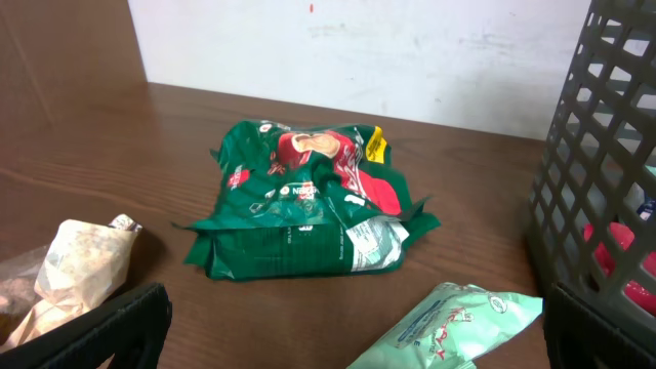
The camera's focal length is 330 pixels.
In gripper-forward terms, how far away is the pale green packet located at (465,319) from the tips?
84 mm
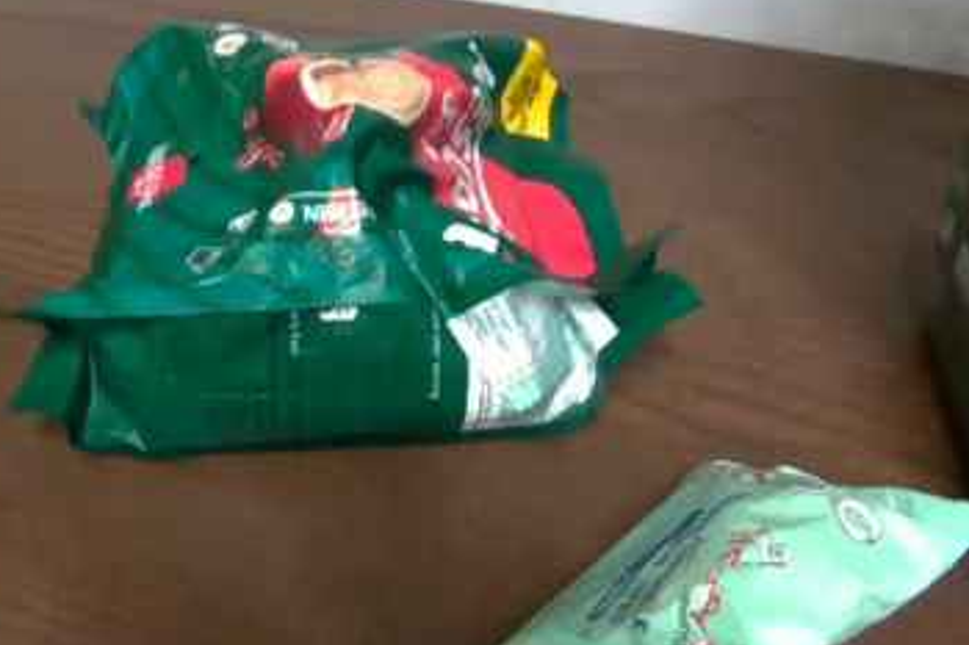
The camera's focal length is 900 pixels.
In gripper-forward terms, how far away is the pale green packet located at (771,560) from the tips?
84 mm
